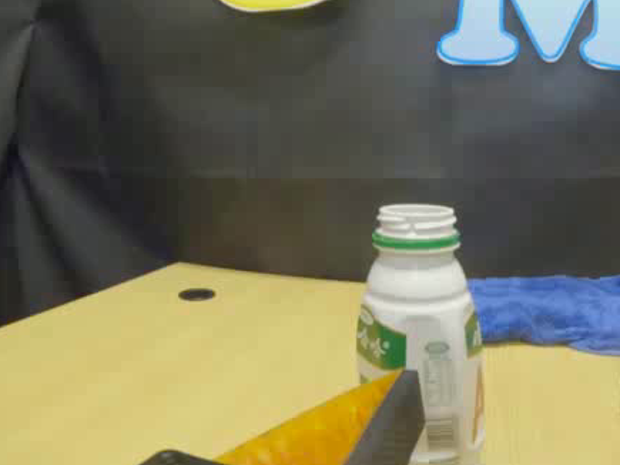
Camera-to-point <570, 34> range? Answer in a sentence.

The depth of point <570, 34> is 20.6 inches.

From where this photo was taken, how far away is point <136, 77>? Answer in a sentence.

In this image, the depth of point <136, 77> is roughly 31.4 inches.

Farther one, point <602, 338> or point <619, 77>? Answer in a sentence.

Given point <602, 338> and point <619, 77>, the farther one from the lens is point <619, 77>.

I need to know if point <311, 177> is closer than 20 inches to the camera. Return a boolean.

false

Distance of point <374, 368> from the lens? Answer in a sentence.

Point <374, 368> sits 8.3 inches from the camera.

Say the depth of point <491, 238>. Answer in a sentence.

From the viewpoint of this photo, point <491, 238> is 24.3 inches away.

